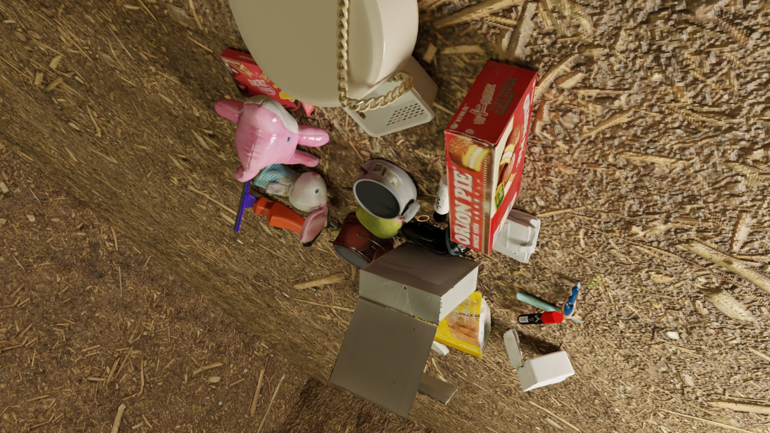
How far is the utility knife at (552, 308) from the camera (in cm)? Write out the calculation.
Opposite edges: (516, 294), (583, 322)
True size across the view ≈ 13.5 cm
Size in pixels = √((583 − 516)² + (322 − 294)²) = 73 px
Focal length ≈ 550 px
Distance from the camera = focal length × true size / size in pixels = 550 × 13.5 / 73 = 101.7 cm
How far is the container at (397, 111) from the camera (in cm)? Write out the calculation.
Opposite edges: (364, 131), (432, 79)
True size across the view ≈ 10.8 cm
Size in pixels = √((432 − 364)² + (131 − 79)²) = 86 px
Distance from the camera = focal length × true size / size in pixels = 550 × 10.8 / 86 = 69.1 cm
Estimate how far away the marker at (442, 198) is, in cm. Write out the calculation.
Opposite edges: (445, 174), (440, 222)
True size across the view ≈ 7.6 cm
Size in pixels = √((445 − 440)² + (222 − 174)²) = 48 px
Distance from the camera = focal length × true size / size in pixels = 550 × 7.6 / 48 = 87.1 cm
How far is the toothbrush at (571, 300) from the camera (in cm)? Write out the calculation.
Opposite edges: (576, 282), (565, 318)
True size across the view ≈ 6.6 cm
Size in pixels = √((576 − 565)² + (318 − 282)²) = 38 px
Distance from the camera = focal length × true size / size in pixels = 550 × 6.6 / 38 = 95.5 cm
